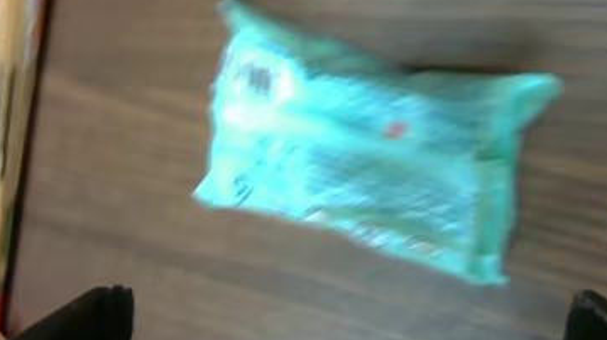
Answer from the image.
<question>Teleop check — nudging the hand 0.2 meters forward, would it still be short of the packet at column 366, row 151?
a. No
b. Yes</question>
<answer>a. No</answer>
